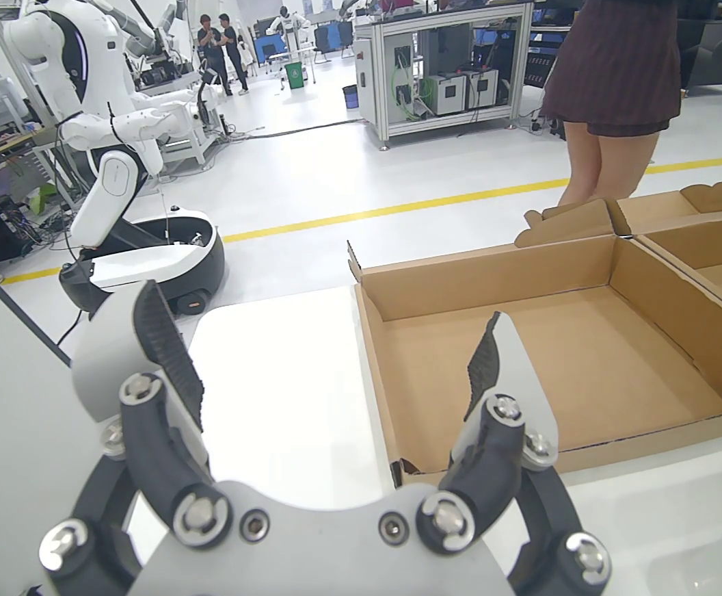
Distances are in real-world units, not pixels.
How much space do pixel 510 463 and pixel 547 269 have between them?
1.307 ft

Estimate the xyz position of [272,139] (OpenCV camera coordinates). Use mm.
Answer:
(-970, -1753, 3497)

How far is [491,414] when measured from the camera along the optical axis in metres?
0.082

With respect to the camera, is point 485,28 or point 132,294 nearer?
point 132,294

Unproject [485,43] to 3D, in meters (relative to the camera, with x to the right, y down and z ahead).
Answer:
(1.230, -2.495, 3.231)

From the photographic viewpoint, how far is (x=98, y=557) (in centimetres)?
5.5

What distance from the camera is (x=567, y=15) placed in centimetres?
233.4

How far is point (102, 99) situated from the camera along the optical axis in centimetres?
99.8

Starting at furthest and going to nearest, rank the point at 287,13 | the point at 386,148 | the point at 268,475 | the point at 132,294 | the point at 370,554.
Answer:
the point at 287,13
the point at 386,148
the point at 268,475
the point at 132,294
the point at 370,554

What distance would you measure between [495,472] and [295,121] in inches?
180.35

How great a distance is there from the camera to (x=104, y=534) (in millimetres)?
60

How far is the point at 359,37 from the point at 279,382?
3172mm

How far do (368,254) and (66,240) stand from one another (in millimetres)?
2521

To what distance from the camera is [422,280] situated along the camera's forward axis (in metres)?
0.410

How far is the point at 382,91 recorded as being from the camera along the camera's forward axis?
103.74 inches

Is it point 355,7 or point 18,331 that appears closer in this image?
point 18,331

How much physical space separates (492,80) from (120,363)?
339.4 centimetres

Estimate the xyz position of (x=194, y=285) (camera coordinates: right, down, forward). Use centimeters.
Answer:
(-78.1, -5.8, 145.9)

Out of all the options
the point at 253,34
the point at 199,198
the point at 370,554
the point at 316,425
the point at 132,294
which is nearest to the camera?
the point at 370,554

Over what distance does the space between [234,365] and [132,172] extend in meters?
1.247

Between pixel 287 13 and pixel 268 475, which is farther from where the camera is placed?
pixel 287 13

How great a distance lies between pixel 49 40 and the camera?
792mm

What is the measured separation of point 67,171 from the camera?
2.517 metres
